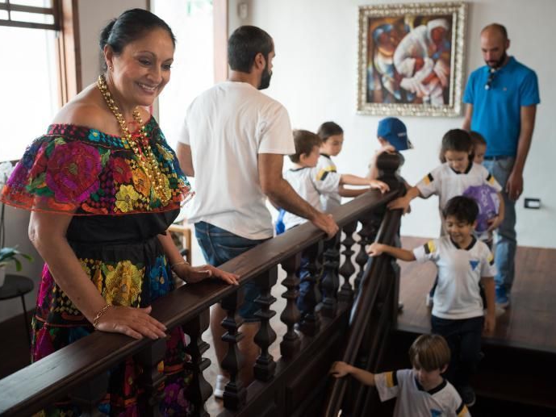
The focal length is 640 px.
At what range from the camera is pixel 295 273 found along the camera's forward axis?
2481 millimetres

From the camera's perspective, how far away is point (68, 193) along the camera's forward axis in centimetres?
147

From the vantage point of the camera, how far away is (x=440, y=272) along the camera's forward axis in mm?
3470

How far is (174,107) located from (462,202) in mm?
4441

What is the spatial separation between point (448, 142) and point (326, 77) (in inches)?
144

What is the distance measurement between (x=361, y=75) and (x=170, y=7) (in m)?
2.22

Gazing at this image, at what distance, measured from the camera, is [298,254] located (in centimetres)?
244

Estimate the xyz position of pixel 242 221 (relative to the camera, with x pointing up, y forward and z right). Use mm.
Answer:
(-55, 2739, -151)

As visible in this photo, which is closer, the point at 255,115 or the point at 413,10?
the point at 255,115

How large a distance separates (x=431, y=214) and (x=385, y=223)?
3488 mm

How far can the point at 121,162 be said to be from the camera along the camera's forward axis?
63.2 inches

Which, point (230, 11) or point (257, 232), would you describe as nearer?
point (257, 232)

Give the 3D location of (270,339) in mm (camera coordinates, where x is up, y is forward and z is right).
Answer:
(-463, 2279, -26)

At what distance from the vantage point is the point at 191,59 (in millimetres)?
7397

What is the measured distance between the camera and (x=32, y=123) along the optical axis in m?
4.68

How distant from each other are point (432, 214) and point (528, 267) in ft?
4.96

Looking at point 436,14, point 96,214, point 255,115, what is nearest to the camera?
point 96,214

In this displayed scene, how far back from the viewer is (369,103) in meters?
6.97

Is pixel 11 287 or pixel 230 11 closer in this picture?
pixel 11 287

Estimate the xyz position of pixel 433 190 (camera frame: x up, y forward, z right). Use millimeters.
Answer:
(106, 3841, 928)

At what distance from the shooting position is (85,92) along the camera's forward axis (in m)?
1.61

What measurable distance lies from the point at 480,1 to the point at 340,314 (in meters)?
4.46

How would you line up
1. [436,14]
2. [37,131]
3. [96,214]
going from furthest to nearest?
[436,14] > [37,131] > [96,214]
